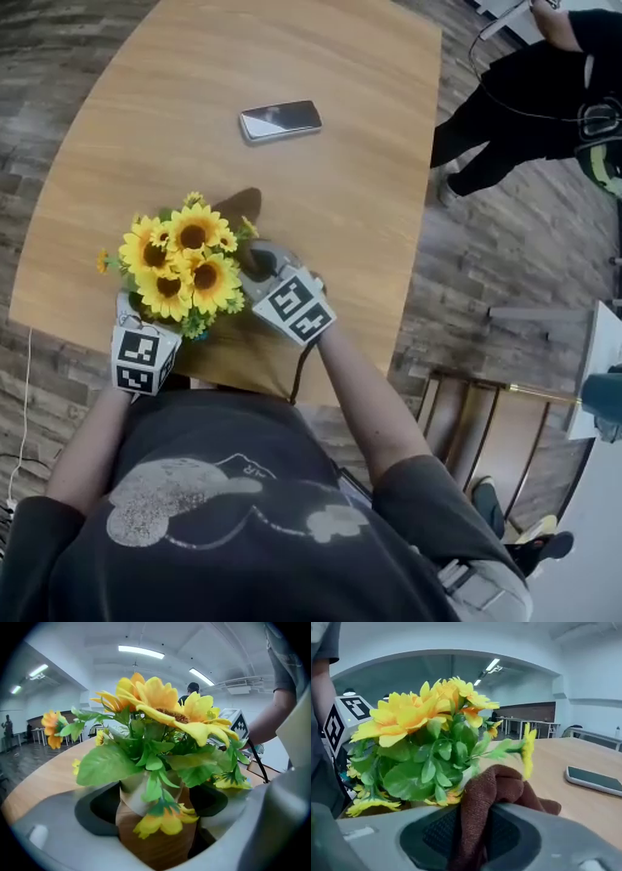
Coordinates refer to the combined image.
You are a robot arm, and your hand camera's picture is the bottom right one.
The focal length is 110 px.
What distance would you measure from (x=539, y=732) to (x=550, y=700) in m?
1.139

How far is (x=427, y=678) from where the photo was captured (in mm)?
5495

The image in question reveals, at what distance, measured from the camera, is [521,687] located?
396.1 centimetres

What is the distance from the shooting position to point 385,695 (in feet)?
17.457

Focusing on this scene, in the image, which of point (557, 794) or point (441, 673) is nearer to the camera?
point (557, 794)

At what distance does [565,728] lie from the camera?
2.232 meters

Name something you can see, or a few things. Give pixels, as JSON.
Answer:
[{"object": "flowers", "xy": [431, 715]}, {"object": "brown cloth", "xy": [493, 783]}]

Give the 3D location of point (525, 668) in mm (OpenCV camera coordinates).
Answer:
(2337, -3201, 3329)

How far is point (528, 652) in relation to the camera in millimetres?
1657

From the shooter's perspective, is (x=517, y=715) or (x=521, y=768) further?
(x=517, y=715)

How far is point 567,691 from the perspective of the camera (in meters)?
1.930

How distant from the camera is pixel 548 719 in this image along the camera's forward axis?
2855 millimetres

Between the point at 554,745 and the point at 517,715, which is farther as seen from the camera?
the point at 517,715

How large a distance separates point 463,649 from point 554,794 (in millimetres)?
2413

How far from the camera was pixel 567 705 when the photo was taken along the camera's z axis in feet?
6.792

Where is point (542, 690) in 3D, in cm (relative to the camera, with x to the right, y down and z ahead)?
(262.7, -195.6, 289.6)

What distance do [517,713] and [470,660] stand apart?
3191 mm

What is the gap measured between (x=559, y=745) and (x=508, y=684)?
5518mm
